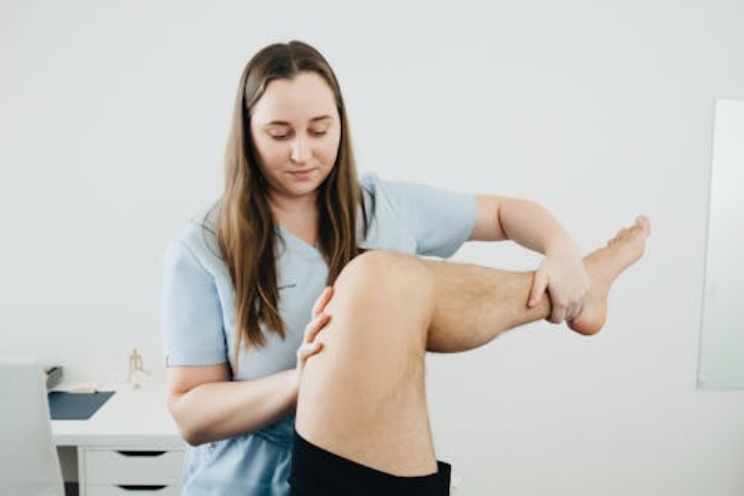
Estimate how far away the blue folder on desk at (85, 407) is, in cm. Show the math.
Endpoints: (47, 394), (114, 394)
True size: about 21.7 cm
Apparent size = 114 - 47 = 67 px
Focal length: about 630 px
Distance from the camera = focal length * true size / apparent size = 630 * 21.7 / 67 = 204.0 cm
